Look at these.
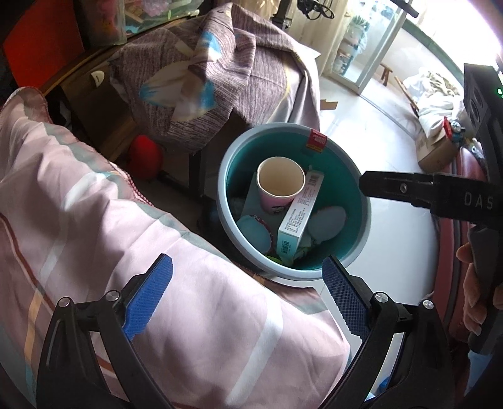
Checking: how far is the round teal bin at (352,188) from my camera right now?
Estimated at 28.7 centimetres.
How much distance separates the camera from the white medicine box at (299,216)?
I'd say 26.7 centimetres.
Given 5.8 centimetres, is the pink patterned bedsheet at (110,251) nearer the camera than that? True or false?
false
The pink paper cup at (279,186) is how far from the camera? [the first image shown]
About 30.4 centimetres.
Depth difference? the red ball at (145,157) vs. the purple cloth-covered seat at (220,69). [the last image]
Roughly 34.7 centimetres.
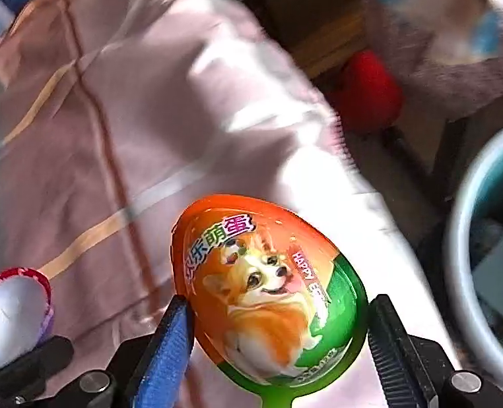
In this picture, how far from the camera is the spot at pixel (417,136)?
73.7 centimetres.
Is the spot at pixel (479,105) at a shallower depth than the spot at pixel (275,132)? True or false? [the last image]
false
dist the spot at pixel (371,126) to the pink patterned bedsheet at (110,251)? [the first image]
About 145.8 centimetres.
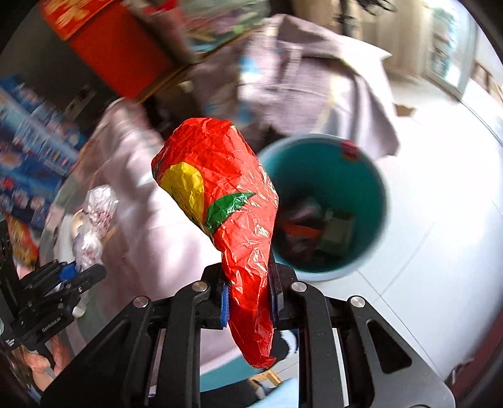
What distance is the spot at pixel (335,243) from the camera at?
35.6 centimetres.
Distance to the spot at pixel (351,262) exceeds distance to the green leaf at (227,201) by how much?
It's 12.5 centimetres deeper.
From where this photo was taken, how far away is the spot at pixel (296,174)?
Depth: 37.4 centimetres.
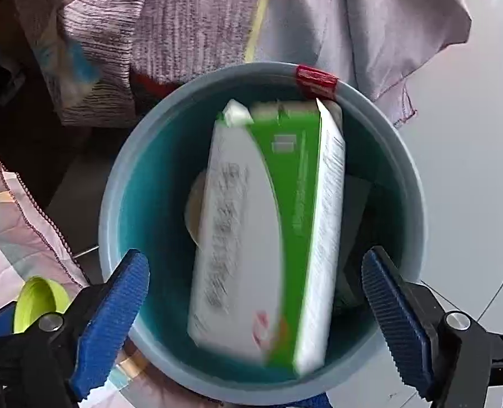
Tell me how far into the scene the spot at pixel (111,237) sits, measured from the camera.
I'd say 25.2 centimetres.
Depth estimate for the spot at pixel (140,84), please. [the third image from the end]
Around 31.8 centimetres.
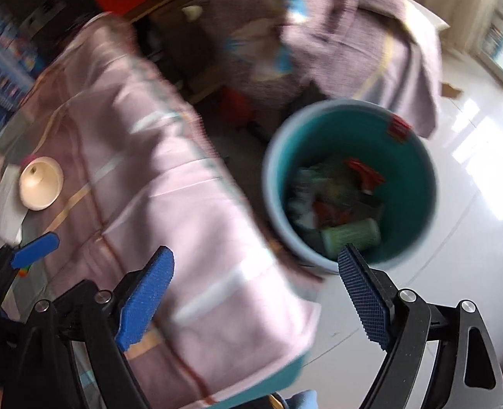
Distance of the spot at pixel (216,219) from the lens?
Approximately 21.8 centimetres.
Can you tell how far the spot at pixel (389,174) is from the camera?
About 34.6 centimetres.
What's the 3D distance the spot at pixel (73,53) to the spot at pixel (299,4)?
Around 46.0 centimetres, point to point.
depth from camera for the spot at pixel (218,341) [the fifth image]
Around 18.0 centimetres.
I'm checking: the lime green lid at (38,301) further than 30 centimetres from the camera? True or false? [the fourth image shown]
false
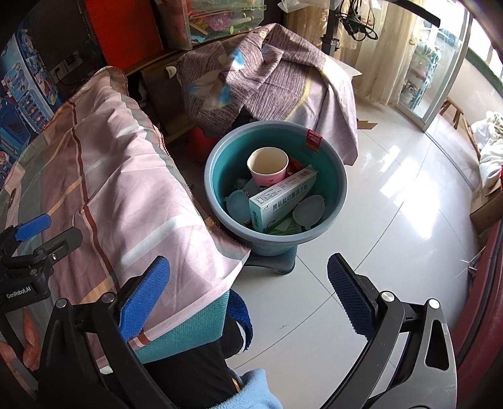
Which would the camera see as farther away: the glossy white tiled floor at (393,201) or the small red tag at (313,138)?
That's the glossy white tiled floor.
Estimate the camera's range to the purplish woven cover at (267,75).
Roughly 33.2 centimetres.
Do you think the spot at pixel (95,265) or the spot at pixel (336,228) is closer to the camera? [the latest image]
The nearer one is the spot at pixel (95,265).
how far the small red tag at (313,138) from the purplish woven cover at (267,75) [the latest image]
16.2 centimetres
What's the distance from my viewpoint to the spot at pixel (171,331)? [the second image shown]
The camera is 9.4 centimetres from the spot at pixel (171,331).
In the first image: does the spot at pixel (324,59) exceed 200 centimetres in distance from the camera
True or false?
false
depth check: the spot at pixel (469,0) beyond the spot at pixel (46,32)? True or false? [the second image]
false
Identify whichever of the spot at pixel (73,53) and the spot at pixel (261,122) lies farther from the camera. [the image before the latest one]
It would be the spot at pixel (261,122).
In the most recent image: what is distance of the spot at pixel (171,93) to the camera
That's 57.9 centimetres.
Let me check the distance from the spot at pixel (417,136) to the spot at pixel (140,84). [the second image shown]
Roughly 59.1 centimetres.
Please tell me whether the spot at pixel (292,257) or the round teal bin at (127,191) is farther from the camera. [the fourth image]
The round teal bin at (127,191).
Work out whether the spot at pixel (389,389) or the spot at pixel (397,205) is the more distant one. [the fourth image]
The spot at pixel (389,389) is further.
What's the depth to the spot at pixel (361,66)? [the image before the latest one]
The spot at pixel (361,66) sits about 28.4 centimetres away.
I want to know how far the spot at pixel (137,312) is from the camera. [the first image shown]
That's 6.7 centimetres.
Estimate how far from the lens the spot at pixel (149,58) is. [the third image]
Roughly 43.0 centimetres.
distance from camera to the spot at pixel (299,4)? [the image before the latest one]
Roughly 24.0 centimetres.
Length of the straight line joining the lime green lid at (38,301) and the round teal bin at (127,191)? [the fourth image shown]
Roughly 12.2 centimetres.
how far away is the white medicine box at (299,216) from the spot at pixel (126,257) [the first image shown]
Around 22.3 centimetres.
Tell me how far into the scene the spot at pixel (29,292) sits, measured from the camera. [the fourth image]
About 16.3 centimetres from the camera.
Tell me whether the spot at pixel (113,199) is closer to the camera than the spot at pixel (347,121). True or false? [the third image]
true
